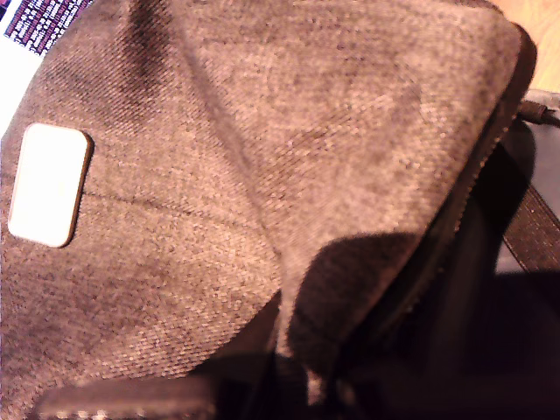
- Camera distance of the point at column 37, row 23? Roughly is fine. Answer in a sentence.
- Its depth is about 42 cm.
